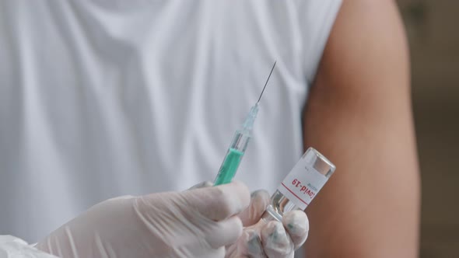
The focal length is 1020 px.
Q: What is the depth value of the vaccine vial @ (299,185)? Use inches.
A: 23.9 inches
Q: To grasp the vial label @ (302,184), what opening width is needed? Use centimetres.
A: 2.3 centimetres
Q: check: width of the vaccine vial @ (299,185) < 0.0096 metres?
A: no
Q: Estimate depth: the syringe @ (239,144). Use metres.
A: 0.600 metres
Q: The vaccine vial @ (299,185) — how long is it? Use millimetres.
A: 51 millimetres
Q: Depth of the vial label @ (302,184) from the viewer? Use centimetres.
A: 60.6 centimetres
